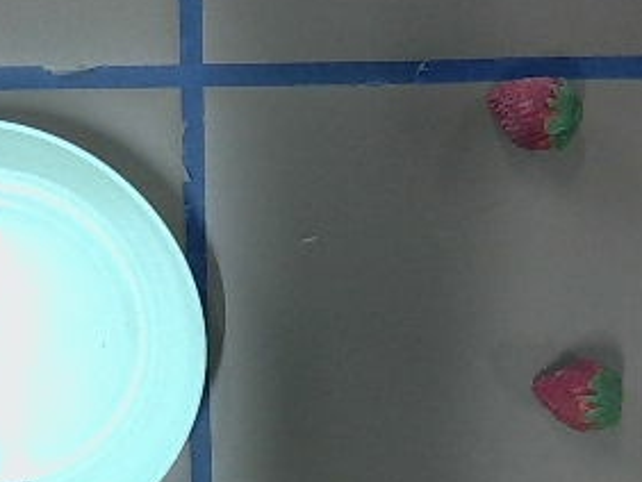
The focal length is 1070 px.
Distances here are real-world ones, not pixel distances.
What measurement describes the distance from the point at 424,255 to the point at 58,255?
6.39 inches

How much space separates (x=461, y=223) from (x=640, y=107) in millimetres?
93

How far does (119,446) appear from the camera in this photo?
1.565ft

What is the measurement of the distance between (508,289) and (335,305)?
78 mm

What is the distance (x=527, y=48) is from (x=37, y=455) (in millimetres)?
283

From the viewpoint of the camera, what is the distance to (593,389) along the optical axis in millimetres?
464

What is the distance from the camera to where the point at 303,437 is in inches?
19.37

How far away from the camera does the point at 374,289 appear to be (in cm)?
48.1

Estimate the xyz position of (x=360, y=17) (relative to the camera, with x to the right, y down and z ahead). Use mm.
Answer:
(17, -96, 458)

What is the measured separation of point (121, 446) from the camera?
0.48m

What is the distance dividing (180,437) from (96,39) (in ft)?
0.58

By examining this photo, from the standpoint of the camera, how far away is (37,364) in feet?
1.55

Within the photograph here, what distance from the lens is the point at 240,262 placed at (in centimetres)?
47.5

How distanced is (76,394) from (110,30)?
162 millimetres

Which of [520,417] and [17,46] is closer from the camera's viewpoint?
[17,46]

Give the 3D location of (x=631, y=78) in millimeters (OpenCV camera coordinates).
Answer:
(135, -71, 470)

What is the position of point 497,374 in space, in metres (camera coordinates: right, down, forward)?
(0.081, 0.061, 0.492)

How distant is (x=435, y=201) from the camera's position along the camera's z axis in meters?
0.47

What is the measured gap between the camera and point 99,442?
1.569 feet
